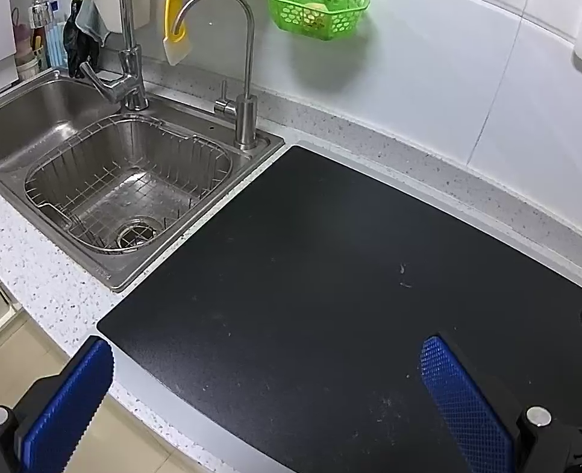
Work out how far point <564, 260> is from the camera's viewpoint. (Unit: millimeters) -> Approximately 527 millimeters
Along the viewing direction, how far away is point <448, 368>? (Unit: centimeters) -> Approximately 9.3 centimeters
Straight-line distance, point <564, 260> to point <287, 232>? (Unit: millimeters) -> Approximately 496 millimeters
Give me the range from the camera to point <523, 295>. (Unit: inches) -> Approximately 18.5 inches
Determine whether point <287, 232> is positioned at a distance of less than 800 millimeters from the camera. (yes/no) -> Yes
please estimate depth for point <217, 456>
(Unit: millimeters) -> Approximately 292 millimeters
